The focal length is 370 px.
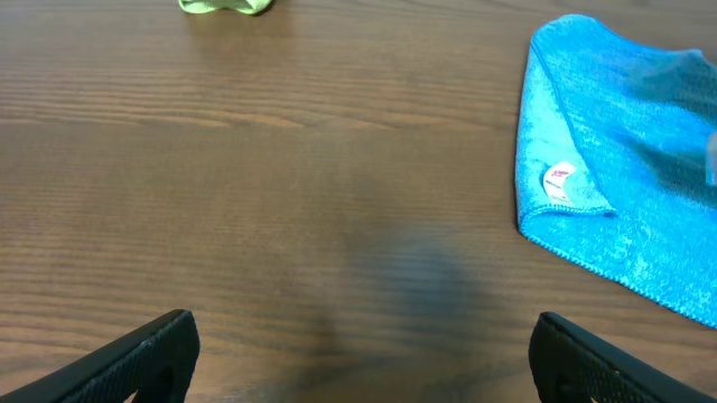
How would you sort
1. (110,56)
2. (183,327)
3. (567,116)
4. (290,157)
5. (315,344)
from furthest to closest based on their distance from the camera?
(110,56) → (567,116) → (290,157) → (315,344) → (183,327)

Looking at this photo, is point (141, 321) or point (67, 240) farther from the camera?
point (67, 240)

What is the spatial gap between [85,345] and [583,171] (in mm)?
338

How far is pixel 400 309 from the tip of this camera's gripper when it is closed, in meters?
0.124

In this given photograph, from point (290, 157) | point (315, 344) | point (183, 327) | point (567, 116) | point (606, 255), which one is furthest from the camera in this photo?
point (567, 116)

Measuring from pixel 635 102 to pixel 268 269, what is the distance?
355 mm

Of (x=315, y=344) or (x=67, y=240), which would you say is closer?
(x=315, y=344)

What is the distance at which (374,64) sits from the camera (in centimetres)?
36.0

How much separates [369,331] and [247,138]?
0.595 ft

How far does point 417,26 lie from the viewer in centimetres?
40.8

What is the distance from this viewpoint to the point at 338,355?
0.197 m

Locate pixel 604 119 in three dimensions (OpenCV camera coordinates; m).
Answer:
(0.212, -0.073, 0.315)

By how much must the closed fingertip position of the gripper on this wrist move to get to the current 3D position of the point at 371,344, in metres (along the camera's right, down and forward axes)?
(0.006, 0.045, 0.106)

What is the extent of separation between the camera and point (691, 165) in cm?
28.4

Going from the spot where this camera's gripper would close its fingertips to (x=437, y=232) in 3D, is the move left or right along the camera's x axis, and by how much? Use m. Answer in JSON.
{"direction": "right", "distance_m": 0.052}

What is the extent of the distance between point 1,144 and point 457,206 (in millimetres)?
355

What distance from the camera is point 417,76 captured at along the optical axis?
35.0cm

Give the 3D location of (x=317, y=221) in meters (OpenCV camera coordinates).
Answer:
(-0.030, 0.013, 0.248)

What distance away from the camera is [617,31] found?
0.412 m

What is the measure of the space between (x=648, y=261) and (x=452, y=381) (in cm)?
15.4

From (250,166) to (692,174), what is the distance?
0.341 meters

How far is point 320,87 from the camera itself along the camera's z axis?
13.21 inches

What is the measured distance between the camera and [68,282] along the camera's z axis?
0.217 m

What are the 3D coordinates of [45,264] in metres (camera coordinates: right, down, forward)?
(-0.197, 0.039, 0.224)

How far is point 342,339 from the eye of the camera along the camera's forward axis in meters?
0.202

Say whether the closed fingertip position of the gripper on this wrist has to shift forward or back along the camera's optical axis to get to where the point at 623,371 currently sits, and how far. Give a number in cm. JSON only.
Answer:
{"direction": "back", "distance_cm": 3.1}

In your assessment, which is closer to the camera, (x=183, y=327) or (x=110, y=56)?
(x=183, y=327)
